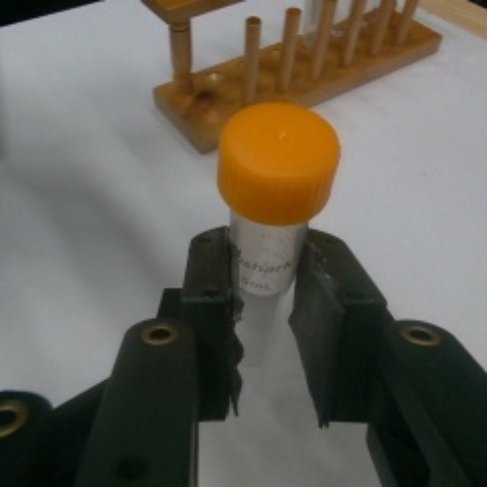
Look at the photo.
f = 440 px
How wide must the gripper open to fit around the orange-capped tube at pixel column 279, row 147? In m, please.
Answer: 0.015 m.
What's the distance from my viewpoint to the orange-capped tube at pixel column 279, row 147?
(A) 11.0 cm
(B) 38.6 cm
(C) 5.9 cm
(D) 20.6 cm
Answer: C
